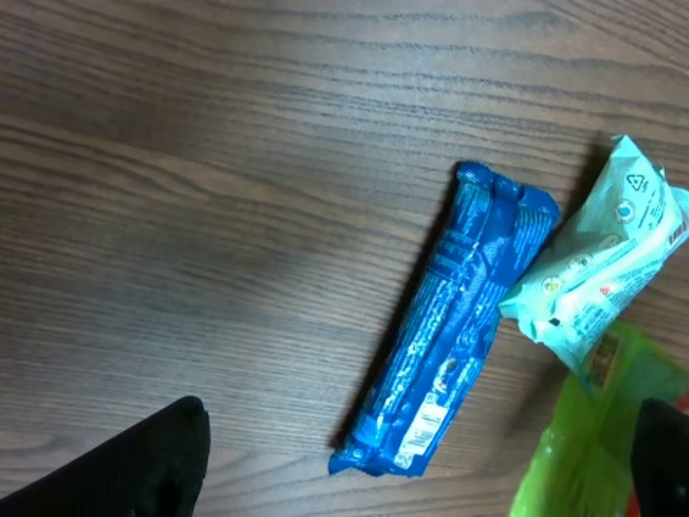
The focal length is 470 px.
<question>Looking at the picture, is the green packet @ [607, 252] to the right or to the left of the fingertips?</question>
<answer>Right</answer>
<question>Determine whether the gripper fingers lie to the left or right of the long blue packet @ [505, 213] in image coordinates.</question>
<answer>Left</answer>
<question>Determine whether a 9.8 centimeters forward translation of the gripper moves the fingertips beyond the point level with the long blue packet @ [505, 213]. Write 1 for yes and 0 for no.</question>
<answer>0</answer>
